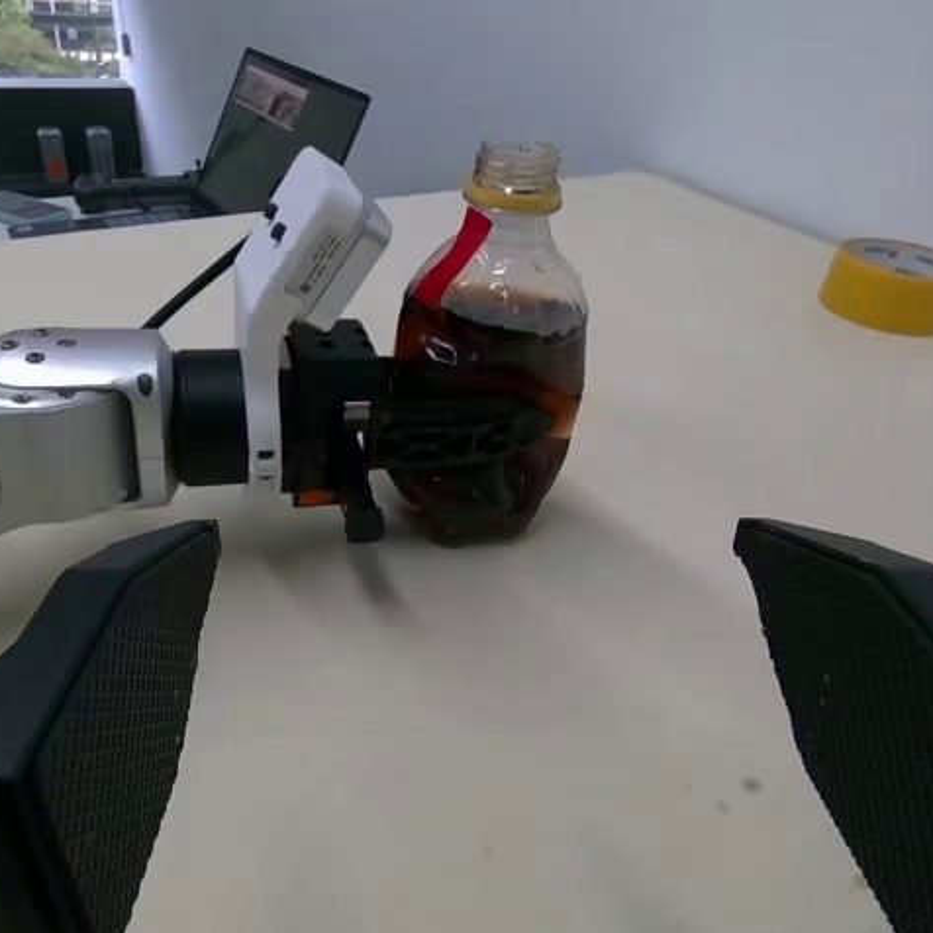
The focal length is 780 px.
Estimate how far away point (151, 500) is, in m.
0.253
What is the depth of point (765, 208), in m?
0.697
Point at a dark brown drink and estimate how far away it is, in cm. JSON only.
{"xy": [491, 500], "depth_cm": 29.2}
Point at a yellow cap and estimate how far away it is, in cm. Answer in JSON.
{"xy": [908, 289], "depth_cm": 49.9}
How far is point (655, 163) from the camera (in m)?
0.768
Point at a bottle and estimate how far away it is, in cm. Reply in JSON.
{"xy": [494, 312], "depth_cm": 25.8}
